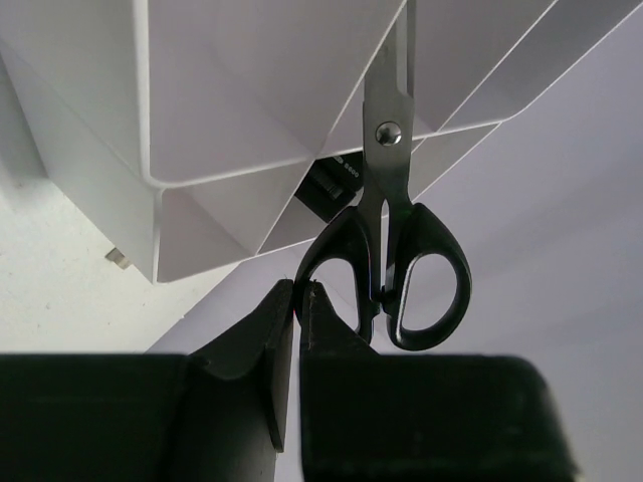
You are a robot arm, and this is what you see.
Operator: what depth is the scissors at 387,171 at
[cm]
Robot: Depth: 13.1 cm.
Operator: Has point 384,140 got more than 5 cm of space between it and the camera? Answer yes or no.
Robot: yes
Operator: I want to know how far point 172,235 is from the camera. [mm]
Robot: About 195 mm from the camera.
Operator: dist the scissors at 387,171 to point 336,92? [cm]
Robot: About 3.7 cm apart.
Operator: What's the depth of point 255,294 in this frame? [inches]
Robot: I'd estimate 38.7 in.
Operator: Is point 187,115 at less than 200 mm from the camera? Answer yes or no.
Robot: yes
